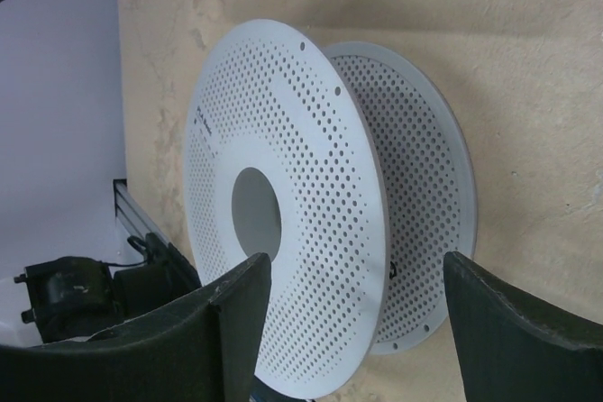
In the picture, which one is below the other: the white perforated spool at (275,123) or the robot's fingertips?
the robot's fingertips

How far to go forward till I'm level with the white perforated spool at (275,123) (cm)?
6.9

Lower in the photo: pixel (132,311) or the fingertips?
pixel (132,311)

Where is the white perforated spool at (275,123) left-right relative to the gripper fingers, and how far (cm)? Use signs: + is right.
-3.9

